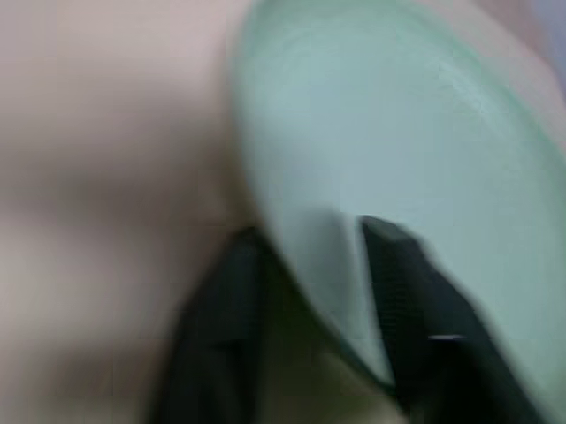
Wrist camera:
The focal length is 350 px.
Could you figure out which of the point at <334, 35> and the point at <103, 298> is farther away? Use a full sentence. Between the point at <334, 35> and the point at <103, 298>, the more distant from the lens is the point at <334, 35>.
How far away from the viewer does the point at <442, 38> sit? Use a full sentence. In this image, the depth of the point at <442, 38> is roughly 0.198 meters.
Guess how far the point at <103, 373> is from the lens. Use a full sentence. The camera sees the point at <103, 373> at a depth of 0.078 meters.
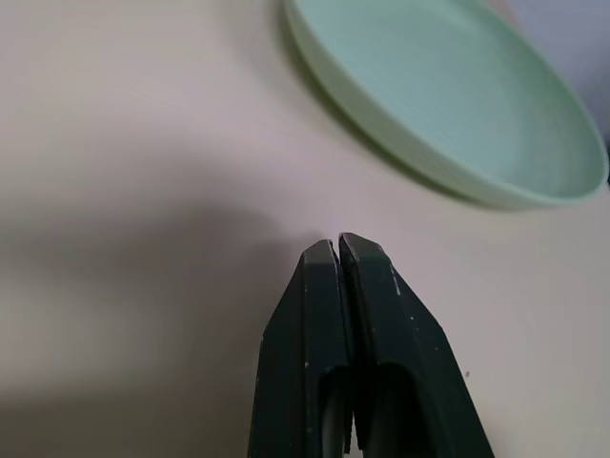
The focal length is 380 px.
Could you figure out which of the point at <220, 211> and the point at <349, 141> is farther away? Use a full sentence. Between the point at <220, 211> and the point at <349, 141>, the more distant from the lens is the point at <349, 141>.
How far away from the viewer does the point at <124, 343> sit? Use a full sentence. In this image, the depth of the point at <124, 343> is roughly 0.087 meters.
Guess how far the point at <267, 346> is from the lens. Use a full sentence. The camera sees the point at <267, 346> at a depth of 0.063 meters.
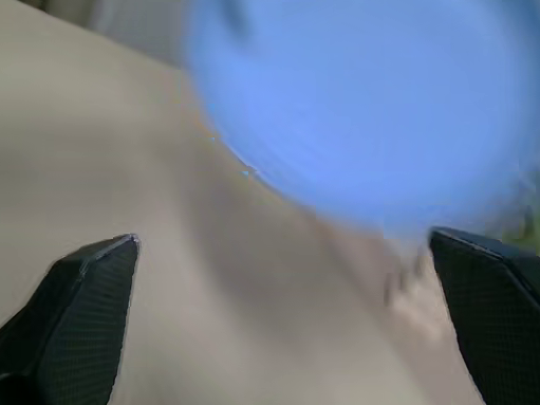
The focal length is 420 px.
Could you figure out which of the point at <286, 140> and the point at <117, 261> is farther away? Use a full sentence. Between the point at <286, 140> and the point at <117, 261>, the more distant from the lens is the point at <286, 140>.
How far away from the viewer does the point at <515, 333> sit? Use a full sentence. In this image, the depth of the point at <515, 333> is roughly 0.072 meters.
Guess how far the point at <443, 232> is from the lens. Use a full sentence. The camera sees the point at <443, 232> at a depth of 0.100 meters.
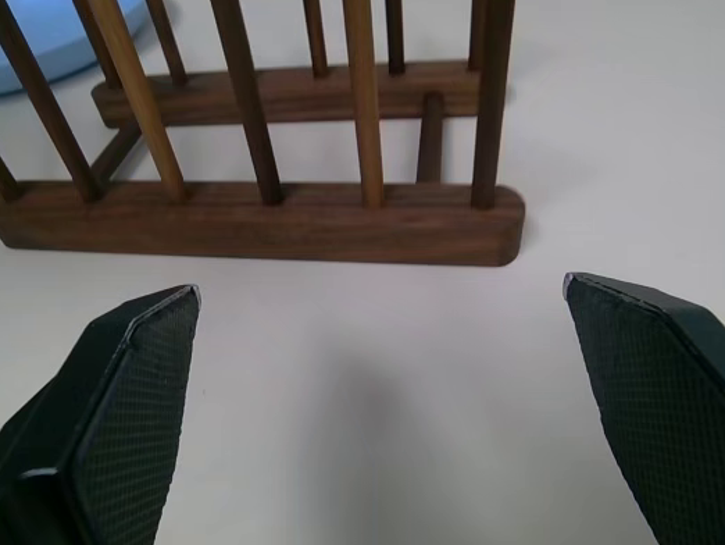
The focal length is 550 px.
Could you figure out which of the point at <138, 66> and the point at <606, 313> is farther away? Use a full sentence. Between the point at <138, 66> and the point at <606, 313>, the more distant from the lens is the point at <138, 66>.
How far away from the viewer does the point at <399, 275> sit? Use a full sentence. In this image, the depth of the point at <399, 275> is roughly 0.194 meters.
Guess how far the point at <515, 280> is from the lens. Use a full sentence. The camera sees the point at <515, 280> at a depth of 0.188 meters.
